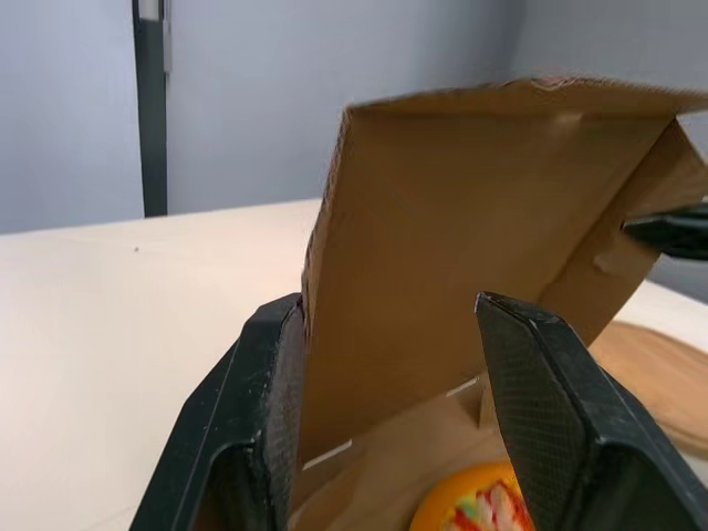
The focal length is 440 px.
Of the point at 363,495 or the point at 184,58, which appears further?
the point at 184,58

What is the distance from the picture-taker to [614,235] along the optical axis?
10.40 inches

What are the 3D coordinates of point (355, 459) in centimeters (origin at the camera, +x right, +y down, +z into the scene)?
(-0.1, 11.5, 26.0)

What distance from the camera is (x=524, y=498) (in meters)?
0.077

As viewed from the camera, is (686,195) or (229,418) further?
(686,195)

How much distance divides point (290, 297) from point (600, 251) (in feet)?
0.816

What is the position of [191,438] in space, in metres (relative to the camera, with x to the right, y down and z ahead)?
(-0.023, 0.024, 0.060)

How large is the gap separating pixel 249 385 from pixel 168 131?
83.4 centimetres

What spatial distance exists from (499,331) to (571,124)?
0.415ft

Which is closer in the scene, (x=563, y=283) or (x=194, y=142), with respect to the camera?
(x=563, y=283)

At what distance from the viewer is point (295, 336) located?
86mm

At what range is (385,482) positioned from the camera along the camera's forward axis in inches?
10.20

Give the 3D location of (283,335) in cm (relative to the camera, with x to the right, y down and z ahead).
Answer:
(-1.3, 1.2, 7.6)

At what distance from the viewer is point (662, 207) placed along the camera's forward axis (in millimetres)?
232

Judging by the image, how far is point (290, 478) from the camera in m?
0.075

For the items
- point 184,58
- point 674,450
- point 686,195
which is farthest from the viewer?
point 184,58

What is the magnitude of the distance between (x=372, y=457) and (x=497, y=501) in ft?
0.242

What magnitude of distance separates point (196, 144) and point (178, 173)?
0.065 meters

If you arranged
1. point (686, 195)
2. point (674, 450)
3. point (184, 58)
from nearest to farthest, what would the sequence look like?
point (674, 450), point (686, 195), point (184, 58)

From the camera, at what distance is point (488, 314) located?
0.312 feet

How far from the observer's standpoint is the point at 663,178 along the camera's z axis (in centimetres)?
23.1

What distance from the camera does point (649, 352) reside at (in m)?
0.487

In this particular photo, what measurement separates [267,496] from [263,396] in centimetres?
1.4
